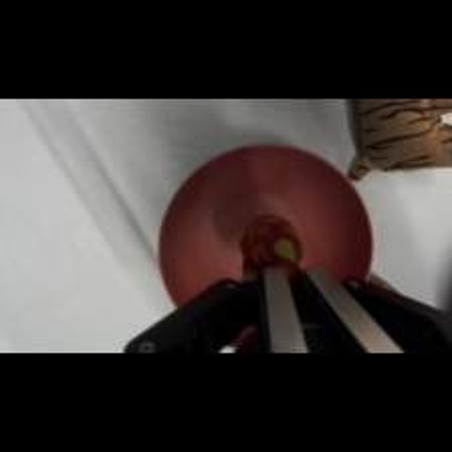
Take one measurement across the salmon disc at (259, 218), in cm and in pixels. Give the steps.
Real span ≈ 16.3 cm
Endpoints: (161, 233), (363, 204)
Apparent span = √((363 - 161)² + (233 - 204)²) = 204 px
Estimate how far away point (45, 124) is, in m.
0.237
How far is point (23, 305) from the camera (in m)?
0.269
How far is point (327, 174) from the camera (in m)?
0.194
